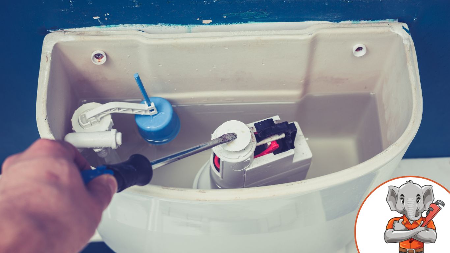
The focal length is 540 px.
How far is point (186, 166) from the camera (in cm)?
78.6
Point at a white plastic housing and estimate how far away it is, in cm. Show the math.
Location: (258, 165)
Opposite edges: (199, 171), (311, 154)
Apparent size = sqrt((311 - 199)^2 + (171 - 154)^2) = 113 px
Physical size ≈ 13.4 cm
Distance from the camera = focal length * physical size / apparent size = 540 * 13.4 / 113 = 64.0 cm
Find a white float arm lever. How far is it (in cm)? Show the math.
Location: (115, 108)
Opposite edges: (78, 118), (154, 105)
Apparent size = sqrt((154 - 78)^2 + (118 - 105)^2) = 77 px
Physical size ≈ 9.3 cm
Distance from the camera = focal length * physical size / apparent size = 540 * 9.3 / 77 = 65.2 cm
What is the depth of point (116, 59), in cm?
68.4
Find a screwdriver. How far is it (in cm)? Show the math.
Location: (145, 166)
Opposite edges: (84, 182), (237, 135)
Apparent size = sqrt((237 - 84)^2 + (182 - 135)^2) = 160 px
Physical size ≈ 14.5 cm
Distance from the camera = focal length * physical size / apparent size = 540 * 14.5 / 160 = 48.9 cm
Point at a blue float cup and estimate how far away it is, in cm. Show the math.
Location: (157, 121)
Opposite edges: (136, 73), (166, 142)
Apparent size = sqrt((166 - 136)^2 + (142 - 73)^2) = 75 px
Physical size ≈ 9.7 cm
Distance from the camera = focal length * physical size / apparent size = 540 * 9.7 / 75 = 69.8 cm
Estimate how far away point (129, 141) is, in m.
0.76
